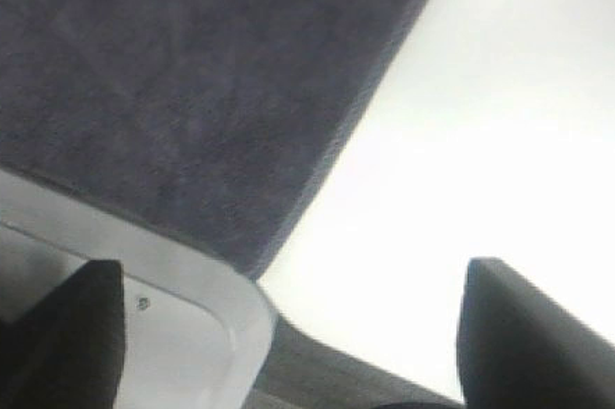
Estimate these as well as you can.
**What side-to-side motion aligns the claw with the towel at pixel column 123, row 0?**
5.8 centimeters to the left

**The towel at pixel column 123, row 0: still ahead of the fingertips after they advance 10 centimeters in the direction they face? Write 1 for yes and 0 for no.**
1

